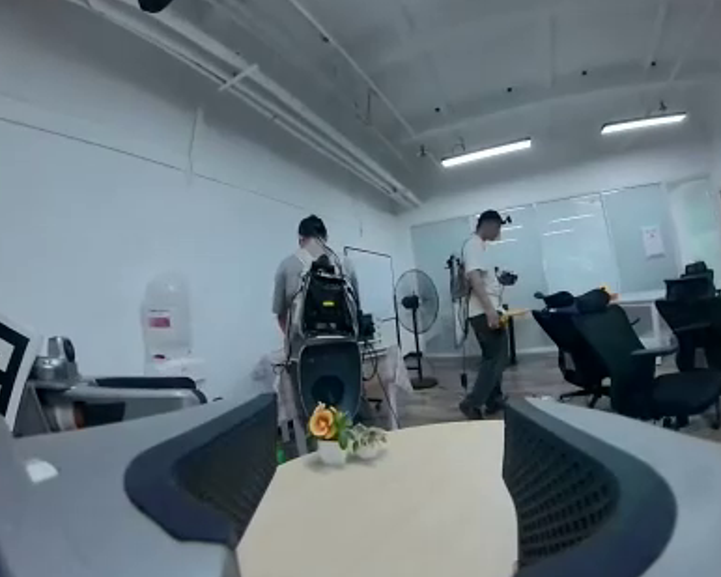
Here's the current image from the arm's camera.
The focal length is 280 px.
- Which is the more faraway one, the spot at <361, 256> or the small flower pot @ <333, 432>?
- The spot at <361, 256>.
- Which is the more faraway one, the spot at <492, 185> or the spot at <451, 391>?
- The spot at <492, 185>.
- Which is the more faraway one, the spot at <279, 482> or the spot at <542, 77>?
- The spot at <542, 77>.
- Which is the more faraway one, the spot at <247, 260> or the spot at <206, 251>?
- The spot at <247, 260>.
